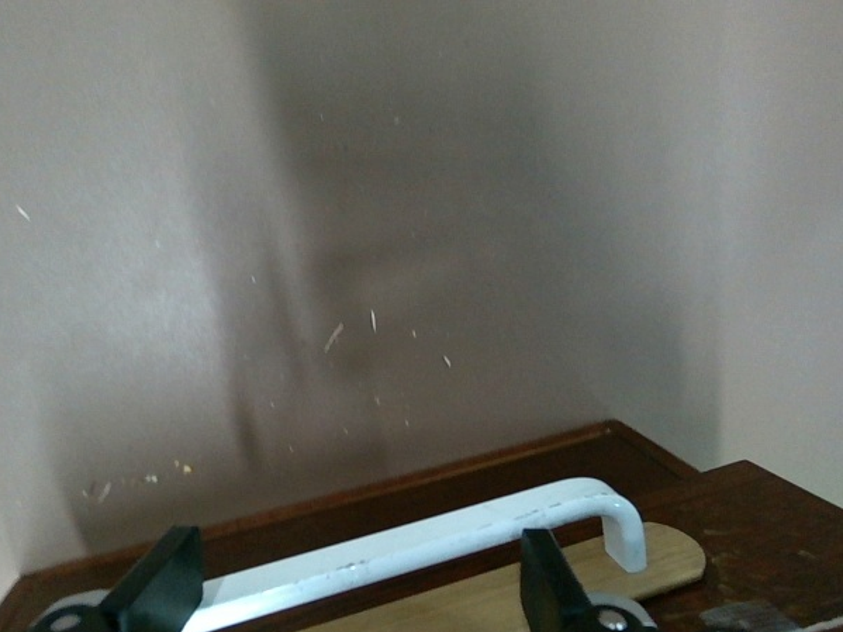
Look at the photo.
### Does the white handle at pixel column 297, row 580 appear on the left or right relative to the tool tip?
left

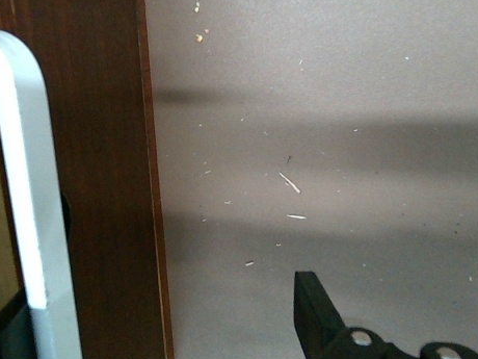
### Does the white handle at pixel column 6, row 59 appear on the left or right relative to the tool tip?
left

